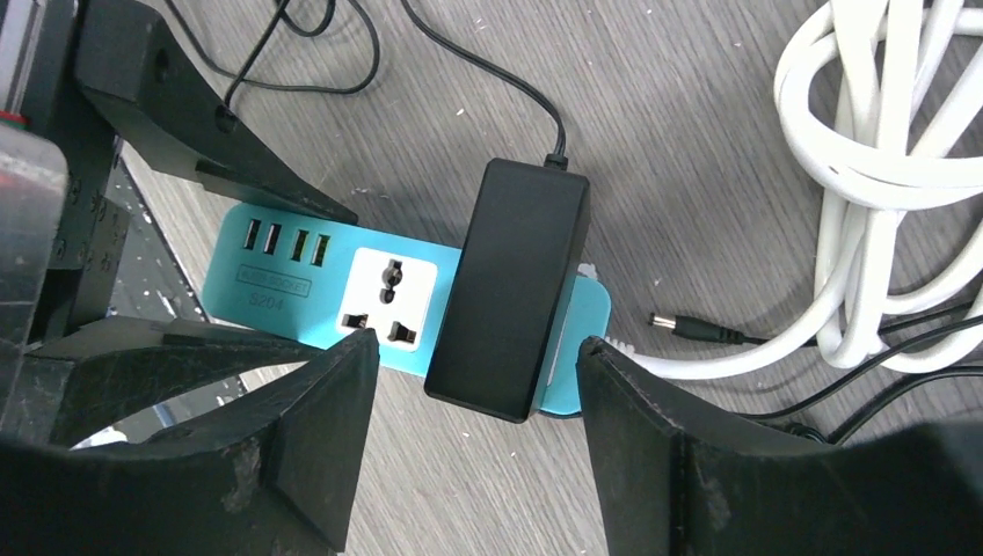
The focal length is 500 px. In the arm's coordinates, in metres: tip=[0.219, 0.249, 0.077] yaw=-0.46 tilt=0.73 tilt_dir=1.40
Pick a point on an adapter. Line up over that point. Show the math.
Adapter: at (530, 217)
Spot straight below the gripper: (475, 344)
Offset right in the picture ≈ 0.015 m
Offset up in the picture ≈ 0.038 m
Picture right, in the arm's axes = (cos(yaw), sin(yaw)) = (cos(-0.46), sin(-0.46)) = (0.896, -0.444)
Picture up, in the arm's axes = (-sin(yaw), cos(yaw)) = (0.444, 0.896)
Move = offset right × picture right + offset up × picture up = 0.015 × (0.896, -0.444) + 0.038 × (0.444, 0.896) = (0.030, 0.027) m
Target = tip + move = (0.219, 0.249) + (0.030, 0.027) = (0.249, 0.276) m
Length of the move = √(0.030² + 0.027²) = 0.040 m
Lined up to begin with (within 0.02 m)? 0.040 ≥ 0.02, so no
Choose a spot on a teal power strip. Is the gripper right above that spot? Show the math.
Teal power strip: at (284, 257)
Spot straight below the gripper: (475, 344)
Offset right in the picture ≈ -0.085 m
Offset up in the picture ≈ 0.020 m
Picture right, in the arm's axes = (cos(yaw), sin(yaw)) = (cos(-0.46), sin(-0.46)) = (0.896, -0.444)
Picture up, in the arm's axes = (-sin(yaw), cos(yaw)) = (0.444, 0.896)
Move = offset right × picture right + offset up × picture up = -0.085 × (0.896, -0.444) + 0.020 × (0.444, 0.896) = (-0.067, 0.056) m
Target = tip + move = (0.219, 0.249) + (-0.067, 0.056) = (0.152, 0.305) m
Length of the move = √((-0.067)² + 0.056²) = 0.087 m
Lined up (within 0.02 m)? 0.087 ≥ 0.02, so no
